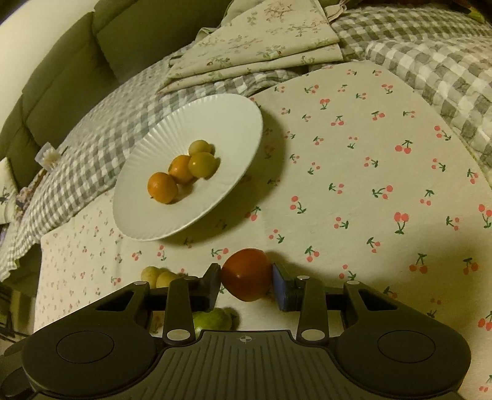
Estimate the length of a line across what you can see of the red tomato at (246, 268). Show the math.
True size ≈ 3.3 cm
Opposite edges: (246, 248), (246, 301)
Size in the image = 301 - 248 = 53 px
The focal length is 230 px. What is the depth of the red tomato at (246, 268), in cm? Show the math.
Depth = focal length * true size / size in the image = 230 * 3.3 / 53 = 14.3 cm
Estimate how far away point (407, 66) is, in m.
0.167
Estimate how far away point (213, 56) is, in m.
0.298
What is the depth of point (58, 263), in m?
0.353
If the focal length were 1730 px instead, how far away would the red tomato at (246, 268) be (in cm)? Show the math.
Depth = focal length * true size / size in the image = 1730 * 3.3 / 53 = 107.7 cm
